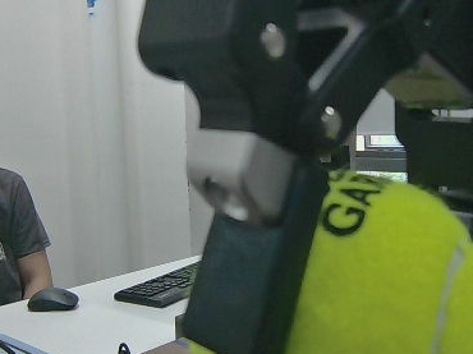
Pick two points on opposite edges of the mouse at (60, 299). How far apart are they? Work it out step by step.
True span ≈ 10.0 cm
Opposite edges: (30, 299), (78, 299)
Span in the image = 78 - 30 = 48 px
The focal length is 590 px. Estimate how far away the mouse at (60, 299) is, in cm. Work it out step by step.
Depth = focal length * true span / span in the image = 590 * 10.0 / 48 = 122.9 cm
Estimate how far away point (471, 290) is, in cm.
11.2
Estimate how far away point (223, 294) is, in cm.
11.0
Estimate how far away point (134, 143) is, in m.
2.576
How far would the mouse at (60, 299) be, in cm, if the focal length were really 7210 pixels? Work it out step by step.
Depth = focal length * true span / span in the image = 7210 * 10.0 / 48 = 1502.1 cm
